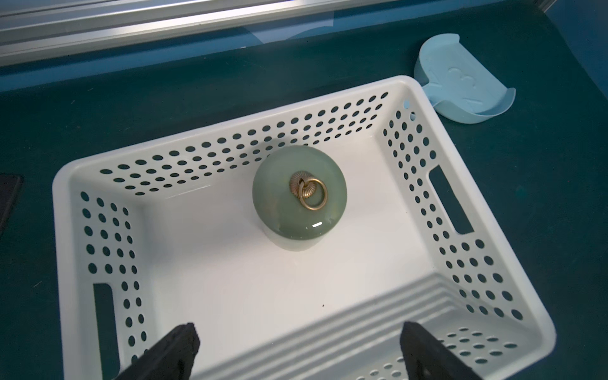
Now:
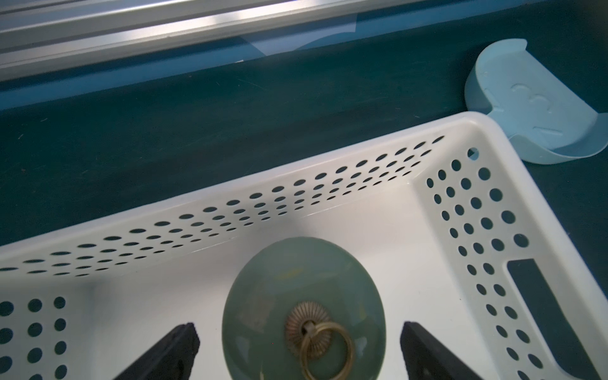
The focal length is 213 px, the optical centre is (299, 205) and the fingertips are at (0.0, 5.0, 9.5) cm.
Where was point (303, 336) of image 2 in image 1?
[299, 185]
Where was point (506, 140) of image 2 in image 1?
[424, 94]
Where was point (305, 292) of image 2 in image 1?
[299, 167]
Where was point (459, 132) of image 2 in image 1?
[396, 90]
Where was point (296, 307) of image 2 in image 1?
[294, 174]
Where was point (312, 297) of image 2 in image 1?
[303, 169]
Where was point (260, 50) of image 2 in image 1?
[259, 39]
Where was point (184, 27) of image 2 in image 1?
[200, 19]
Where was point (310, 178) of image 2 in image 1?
[301, 118]
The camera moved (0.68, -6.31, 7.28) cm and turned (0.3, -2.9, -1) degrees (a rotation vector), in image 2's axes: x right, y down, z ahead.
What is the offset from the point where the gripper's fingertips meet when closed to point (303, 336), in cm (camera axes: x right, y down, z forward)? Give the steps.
Match in image 1: (299, 185)
Lens distortion: small, but non-square pixels can throw off triangulation
Depth ≈ 8.8 cm
Right of the camera ≈ 0.2 cm
Down from the camera ≈ 5.0 cm
From the fingertips = (right, down, depth) - fingertips = (0.2, 5.0, 8.8) - (0.0, 5.0, 9.5) = (0.2, 0.0, -0.7) cm
If I closed now, would that point be between the fingertips? yes
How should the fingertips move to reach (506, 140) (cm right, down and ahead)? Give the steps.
Match in image 1: (424, 94)
Lens distortion: small
Corrected for the turn = (424, 94) rotated by (-0.3, 2.9, 1) degrees = (441, 94)
Parallax in x = 441 - 506 = -65 px
Pixels from centre = 441 - 299 = 142 px
Depth = (focal length × move right - pixels from centre × move ahead) / parallax = (213 × 0.68 - 142 × 7.28) / (-65) = (144.84 - 1033.76) / (-65) = -888.92 / (-65) = 13.7 cm
Right of the camera ≈ 13.3 cm
Down from the camera ≈ -3.9 cm
From the fingertips = (right, down, depth) - fingertips = (13.3, -3.9, 13.7) - (0.0, 5.0, 9.5) = (13.3, -8.9, 4.2) cm
If I closed now, would that point be between the fingertips? no
